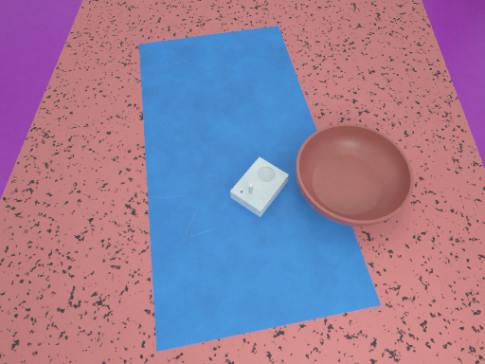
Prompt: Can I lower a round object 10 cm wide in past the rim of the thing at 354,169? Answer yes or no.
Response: yes

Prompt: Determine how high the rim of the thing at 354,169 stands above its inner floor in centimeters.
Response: 4

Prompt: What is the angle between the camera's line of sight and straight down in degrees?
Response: 29

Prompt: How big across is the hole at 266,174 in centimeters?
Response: 3

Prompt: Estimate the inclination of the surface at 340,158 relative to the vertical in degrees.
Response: 88

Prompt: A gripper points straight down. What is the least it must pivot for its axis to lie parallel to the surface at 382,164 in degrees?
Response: 50

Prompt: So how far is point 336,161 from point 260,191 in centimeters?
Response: 15

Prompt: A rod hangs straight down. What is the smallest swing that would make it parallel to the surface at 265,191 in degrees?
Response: 90

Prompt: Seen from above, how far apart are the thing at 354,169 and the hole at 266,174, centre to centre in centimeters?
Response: 14

